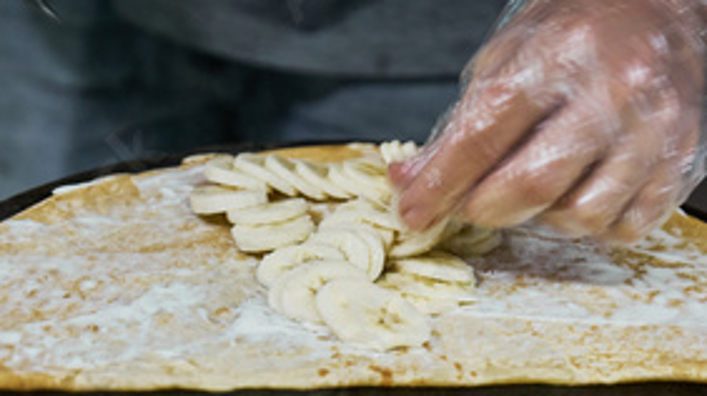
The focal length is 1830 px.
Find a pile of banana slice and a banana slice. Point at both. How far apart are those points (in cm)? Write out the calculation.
Pile of banana slice: at (342, 244), depth ≈ 68.3 cm
Banana slice: at (372, 314), depth ≈ 66.0 cm
Gap across the image ≈ 2.9 cm
Depth gap = 68.3 − 66.0 = 2.3 cm
Distance = √(gap across the image² + depth gap²) = √(2.9² + 2.3²) = 3.7 cm
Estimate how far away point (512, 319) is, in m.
0.668
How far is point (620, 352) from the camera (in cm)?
65.3
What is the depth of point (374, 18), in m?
0.817
